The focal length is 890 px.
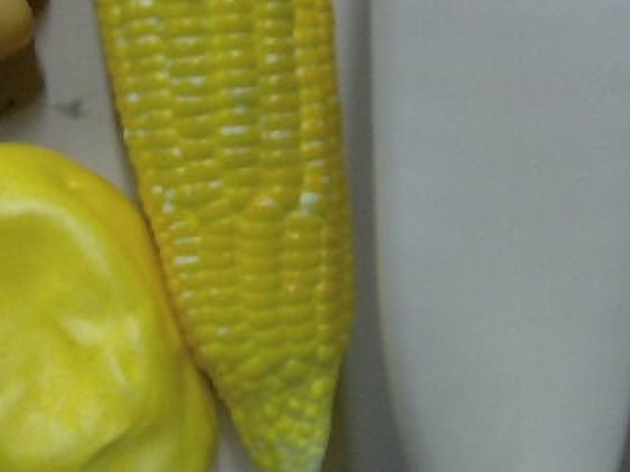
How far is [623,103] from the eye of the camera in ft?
0.36

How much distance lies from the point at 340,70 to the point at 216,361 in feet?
0.23

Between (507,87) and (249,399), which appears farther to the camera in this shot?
(249,399)

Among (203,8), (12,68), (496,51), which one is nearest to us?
(496,51)

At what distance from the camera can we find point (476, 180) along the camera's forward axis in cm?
11.2

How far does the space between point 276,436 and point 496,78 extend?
11.5cm

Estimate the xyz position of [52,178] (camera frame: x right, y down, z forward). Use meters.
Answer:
(-0.056, -0.013, 0.199)

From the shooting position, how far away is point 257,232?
0.19m

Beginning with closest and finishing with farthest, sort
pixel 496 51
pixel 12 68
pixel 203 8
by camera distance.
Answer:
pixel 496 51, pixel 203 8, pixel 12 68

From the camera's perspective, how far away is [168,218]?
0.20 metres

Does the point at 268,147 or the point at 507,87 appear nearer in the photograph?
the point at 507,87

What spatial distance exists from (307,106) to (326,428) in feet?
0.24

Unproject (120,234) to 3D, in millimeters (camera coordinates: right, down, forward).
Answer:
(-41, -1, 198)

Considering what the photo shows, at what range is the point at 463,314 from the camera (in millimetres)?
114

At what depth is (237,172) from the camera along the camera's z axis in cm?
19.0

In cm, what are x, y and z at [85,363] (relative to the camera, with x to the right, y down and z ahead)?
(-4.7, 2.6, 19.3)

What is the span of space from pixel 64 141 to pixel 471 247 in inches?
5.98

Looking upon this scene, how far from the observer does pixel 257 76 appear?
18.7cm

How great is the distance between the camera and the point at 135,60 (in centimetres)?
19.1

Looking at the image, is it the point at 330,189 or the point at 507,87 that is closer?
the point at 507,87

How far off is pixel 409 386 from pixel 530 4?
0.05 meters

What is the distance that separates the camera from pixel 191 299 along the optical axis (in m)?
0.20
